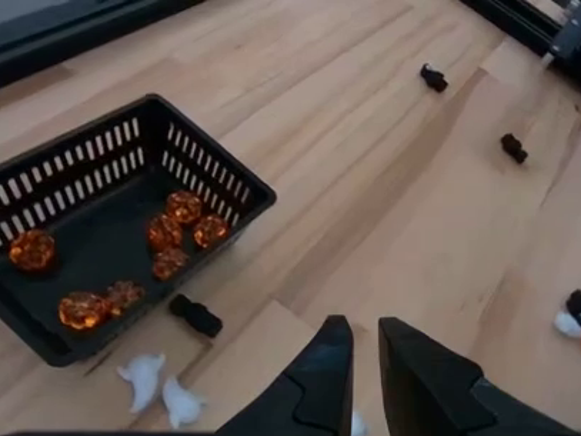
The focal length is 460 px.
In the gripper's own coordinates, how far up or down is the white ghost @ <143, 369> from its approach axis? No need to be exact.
4 in down
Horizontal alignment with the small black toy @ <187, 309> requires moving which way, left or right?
Left
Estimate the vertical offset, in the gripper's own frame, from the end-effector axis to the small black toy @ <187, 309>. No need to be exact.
3 in down
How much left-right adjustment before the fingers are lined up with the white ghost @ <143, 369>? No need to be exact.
5 in left
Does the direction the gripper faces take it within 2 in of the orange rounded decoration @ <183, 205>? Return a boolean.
False
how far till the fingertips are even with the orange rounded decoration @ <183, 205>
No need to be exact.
~8 in
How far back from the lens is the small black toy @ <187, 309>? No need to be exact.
~11 in
